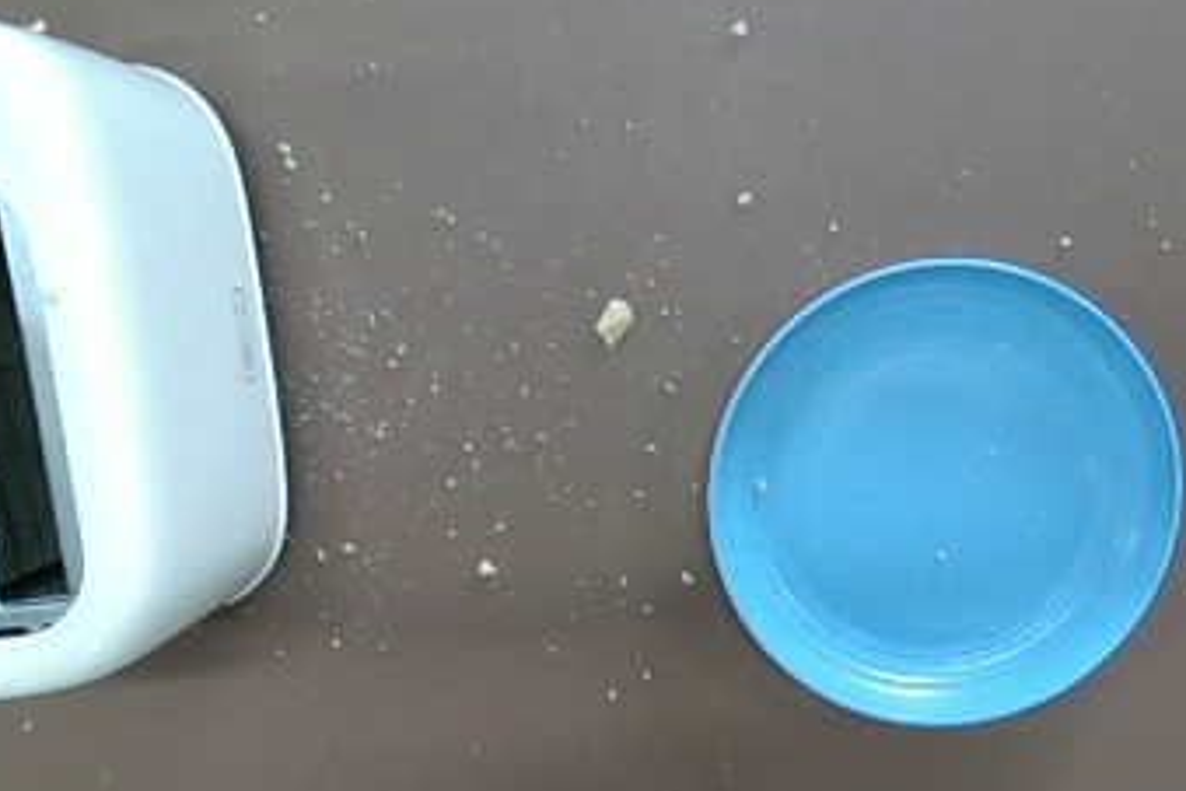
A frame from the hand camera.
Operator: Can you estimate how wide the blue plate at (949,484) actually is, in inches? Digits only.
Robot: 7.6
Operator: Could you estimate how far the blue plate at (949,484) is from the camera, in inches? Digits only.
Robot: 22.8
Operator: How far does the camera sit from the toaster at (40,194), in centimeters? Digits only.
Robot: 41.9
